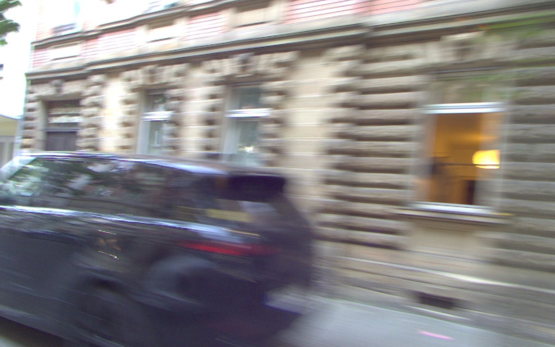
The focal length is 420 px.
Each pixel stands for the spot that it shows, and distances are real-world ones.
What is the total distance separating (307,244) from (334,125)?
390 cm

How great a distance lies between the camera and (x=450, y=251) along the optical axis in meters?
5.95

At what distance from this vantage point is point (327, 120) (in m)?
6.95

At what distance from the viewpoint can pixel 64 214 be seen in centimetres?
329

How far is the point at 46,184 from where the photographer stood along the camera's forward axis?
3632mm

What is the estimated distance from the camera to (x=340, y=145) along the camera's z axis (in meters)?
6.72

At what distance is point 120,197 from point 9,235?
132 centimetres

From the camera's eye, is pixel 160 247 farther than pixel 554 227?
Yes

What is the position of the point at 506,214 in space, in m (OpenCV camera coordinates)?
(3.07, 0.53, 5.60)

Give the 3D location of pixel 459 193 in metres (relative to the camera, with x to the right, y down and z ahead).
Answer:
(5.27, 0.55, 12.11)

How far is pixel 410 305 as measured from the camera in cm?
596

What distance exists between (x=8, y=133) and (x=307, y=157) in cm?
1014

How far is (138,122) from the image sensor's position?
9.50 metres

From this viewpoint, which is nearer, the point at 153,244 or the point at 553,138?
the point at 553,138

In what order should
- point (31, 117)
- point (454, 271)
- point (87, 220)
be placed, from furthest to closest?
point (31, 117), point (454, 271), point (87, 220)

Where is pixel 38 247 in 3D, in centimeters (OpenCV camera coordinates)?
(-192, 57, 334)

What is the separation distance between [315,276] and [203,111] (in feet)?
18.8

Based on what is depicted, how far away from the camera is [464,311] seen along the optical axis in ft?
18.5

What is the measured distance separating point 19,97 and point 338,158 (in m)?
10.2

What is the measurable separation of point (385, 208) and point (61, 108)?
33.4 feet

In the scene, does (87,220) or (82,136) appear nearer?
(87,220)

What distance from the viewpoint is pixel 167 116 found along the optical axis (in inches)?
362

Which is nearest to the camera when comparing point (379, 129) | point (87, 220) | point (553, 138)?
point (553, 138)
